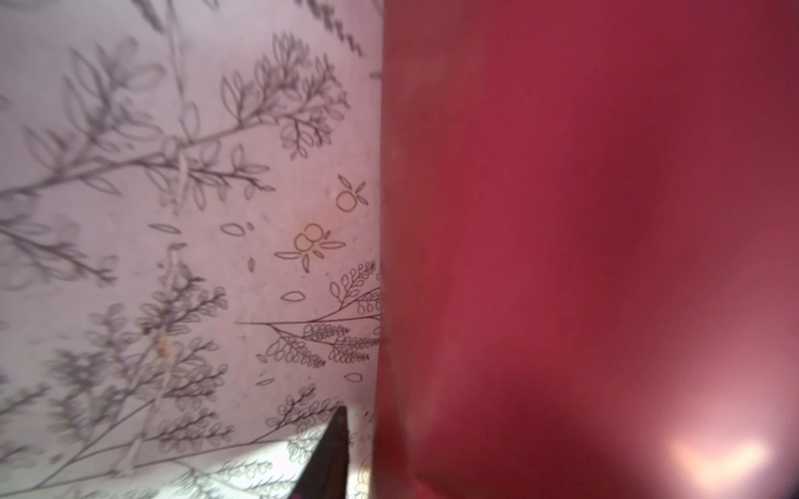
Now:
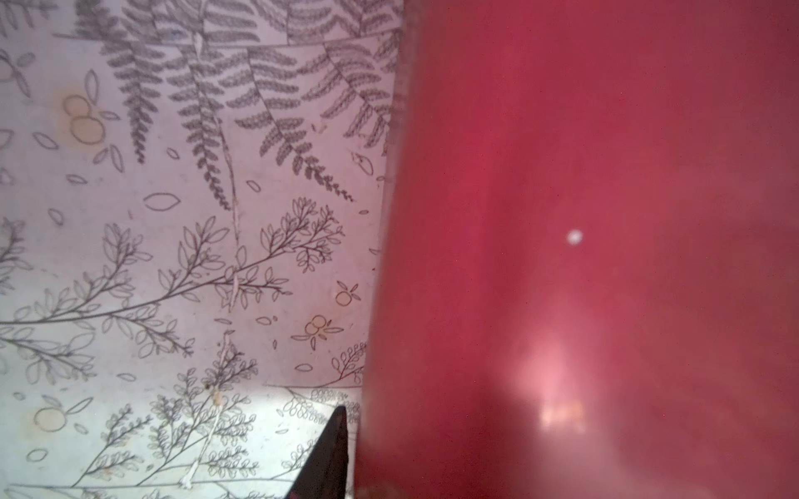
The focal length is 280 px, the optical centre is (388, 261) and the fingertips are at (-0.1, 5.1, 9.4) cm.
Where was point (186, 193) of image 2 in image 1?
out of view
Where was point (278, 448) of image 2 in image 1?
[260, 404]
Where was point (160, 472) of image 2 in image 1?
[76, 462]
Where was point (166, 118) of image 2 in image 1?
out of view
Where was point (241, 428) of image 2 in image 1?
[206, 385]
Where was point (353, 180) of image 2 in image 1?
[363, 20]
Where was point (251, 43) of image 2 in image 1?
out of view
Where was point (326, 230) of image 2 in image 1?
[324, 96]
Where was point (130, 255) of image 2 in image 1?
out of view
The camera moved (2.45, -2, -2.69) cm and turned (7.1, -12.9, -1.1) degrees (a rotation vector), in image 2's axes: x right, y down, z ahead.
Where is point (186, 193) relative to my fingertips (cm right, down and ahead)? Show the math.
Same point in image 1: out of view, so can't triangulate
Estimated depth ≈ 9.5 cm
Right of the camera = (x − centre x) × depth / focal length = (186 − 388) × 9.5 / 280 = -6.9 cm
Down from the camera = (y − centre y) × depth / focal length = (193 − 261) × 9.5 / 280 = -2.3 cm
From the fingertips = (right, down, depth) − fingertips = (-6.9, -2.3, 9.5) − (-0.1, 5.1, 9.4) = (-6.8, -7.4, 0.1) cm
Is that point where the fingertips would close? no
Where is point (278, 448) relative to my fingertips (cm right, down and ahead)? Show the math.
Same point in image 1: (260, 404)
Lens distortion: small
Without the rotation = (260, 404) rotated by (-7.1, 12.9, 1.1) degrees = (321, 436)
Shift in x = 321 − 278 = 43 px
Pixels from centre = 321 − 388 = -67 px
Depth = (focal length × move right − pixels from centre × move ahead) / shift = (280 × 2.45 − (-67) × (-2.69)) / 43 = (686 − 180.23) / 43 = 505.77 / 43 = 11.8 cm
Right of the camera ≈ -4.6 cm
Down from the camera ≈ 7.4 cm
From the fingertips = (right, down, depth) − fingertips = (-4.6, 7.4, 11.8) − (-0.1, 5.1, 9.4) = (-4.5, 2.3, 2.4) cm
Is that point where the fingertips would close? no
